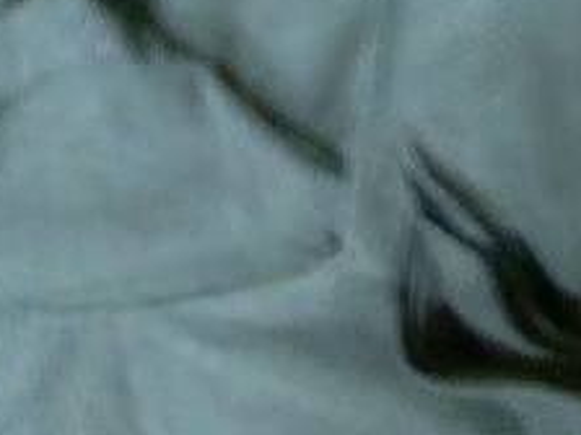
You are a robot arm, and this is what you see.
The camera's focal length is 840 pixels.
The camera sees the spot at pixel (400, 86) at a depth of 19 centimetres.
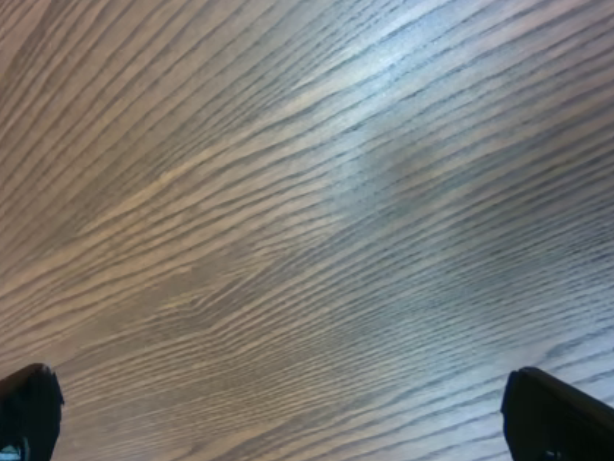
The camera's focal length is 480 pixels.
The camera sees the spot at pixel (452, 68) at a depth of 20 centimetres.
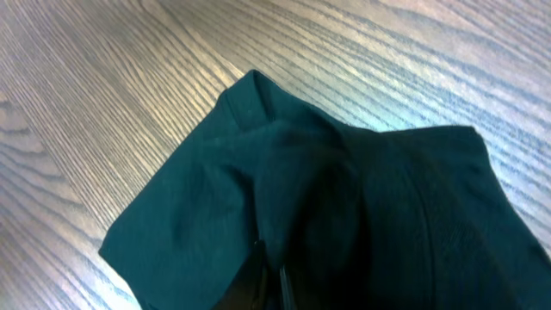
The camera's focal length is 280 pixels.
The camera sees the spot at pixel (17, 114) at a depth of 25 centimetres.
